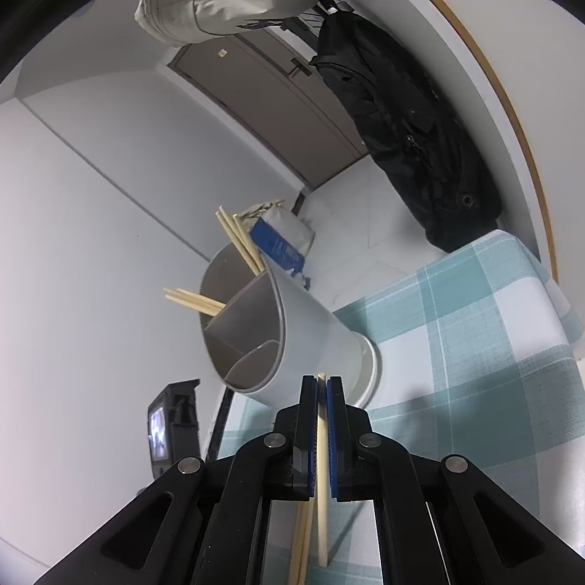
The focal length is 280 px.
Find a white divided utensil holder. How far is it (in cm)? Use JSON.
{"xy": [250, 354], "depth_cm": 22.7}
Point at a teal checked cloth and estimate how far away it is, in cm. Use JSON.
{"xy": [473, 338], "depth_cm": 21.3}
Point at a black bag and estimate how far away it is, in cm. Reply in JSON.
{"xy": [413, 135], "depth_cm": 29.6}
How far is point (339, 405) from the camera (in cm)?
9.4
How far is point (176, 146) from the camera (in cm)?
147.2
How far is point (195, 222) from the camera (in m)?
1.438
